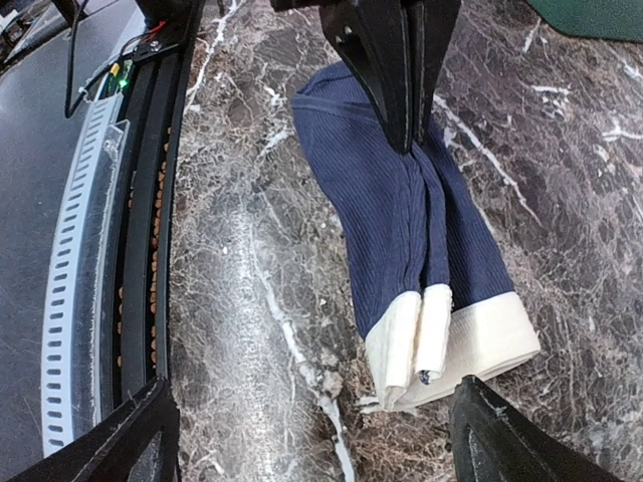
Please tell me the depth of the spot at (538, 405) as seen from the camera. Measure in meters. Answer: Around 0.145 meters.
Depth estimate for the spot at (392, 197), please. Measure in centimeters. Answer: Close to 16.5 centimeters.
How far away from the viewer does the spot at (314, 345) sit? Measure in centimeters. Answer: That's 18.2 centimeters.
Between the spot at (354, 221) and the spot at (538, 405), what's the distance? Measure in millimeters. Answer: My estimate is 146 millimeters.
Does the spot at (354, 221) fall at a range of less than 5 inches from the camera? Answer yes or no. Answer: no
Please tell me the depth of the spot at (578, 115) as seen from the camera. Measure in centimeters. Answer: The depth is 21.0 centimeters.
